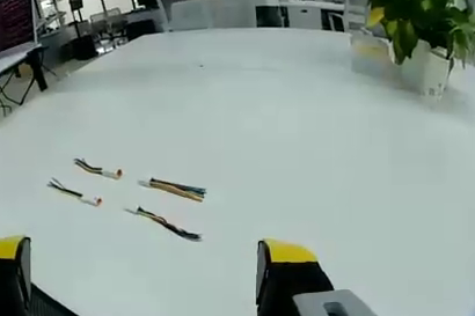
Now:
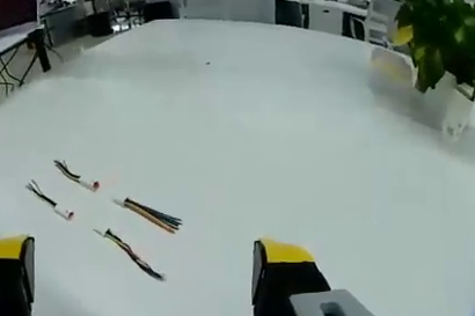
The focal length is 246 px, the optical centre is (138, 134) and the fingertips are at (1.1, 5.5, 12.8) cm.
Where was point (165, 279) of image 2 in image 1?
[201, 239]
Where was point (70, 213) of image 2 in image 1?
[98, 200]
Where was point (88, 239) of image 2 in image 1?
[119, 217]
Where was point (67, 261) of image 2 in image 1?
[102, 240]
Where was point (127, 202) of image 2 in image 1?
[152, 181]
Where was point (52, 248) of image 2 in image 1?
[84, 232]
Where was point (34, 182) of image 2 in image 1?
[55, 180]
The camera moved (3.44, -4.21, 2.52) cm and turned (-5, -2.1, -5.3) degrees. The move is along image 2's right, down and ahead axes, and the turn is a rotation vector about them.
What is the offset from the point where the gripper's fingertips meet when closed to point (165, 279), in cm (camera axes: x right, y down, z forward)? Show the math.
In image 1: (201, 239)
Lens distortion: too large to triangulate
Depth ≈ 18.6 cm
Right of the camera ≈ 2.3 cm
Down from the camera ≈ 12.6 cm
Offset = (right, down, depth) − fingertips = (2.3, 12.6, 18.6) − (1.1, 5.5, 12.8) = (1.2, 7.1, 5.8) cm
Is that point where the fingertips would close? no
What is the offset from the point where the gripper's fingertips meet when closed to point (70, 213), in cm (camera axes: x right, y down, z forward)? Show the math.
In image 1: (98, 200)
Lens distortion: too large to triangulate
Depth ≈ 26.6 cm
Right of the camera ≈ -7.9 cm
Down from the camera ≈ 9.2 cm
Offset = (right, down, depth) − fingertips = (-7.9, 9.2, 26.6) − (1.1, 5.5, 12.8) = (-9.0, 3.7, 13.8) cm
Is that point where the fingertips would close? no
